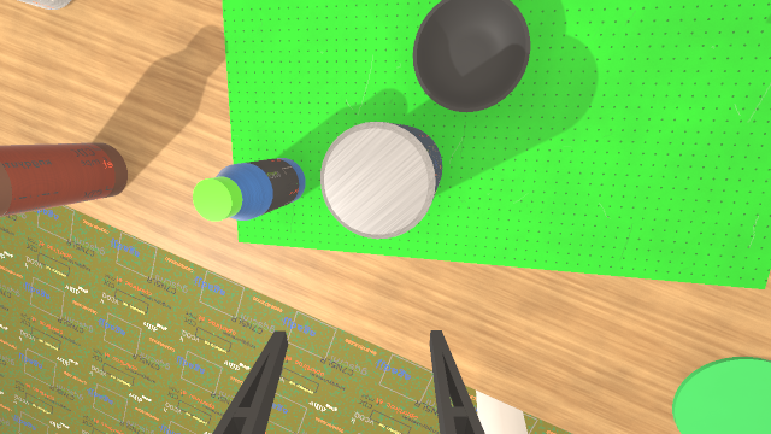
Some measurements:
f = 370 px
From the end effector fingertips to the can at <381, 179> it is 0.118 metres.
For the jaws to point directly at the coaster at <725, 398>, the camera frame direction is down.
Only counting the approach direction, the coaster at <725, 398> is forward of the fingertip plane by 0.107 metres.
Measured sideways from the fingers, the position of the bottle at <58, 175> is 0.279 metres to the left.
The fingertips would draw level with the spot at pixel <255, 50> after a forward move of 0.276 metres.
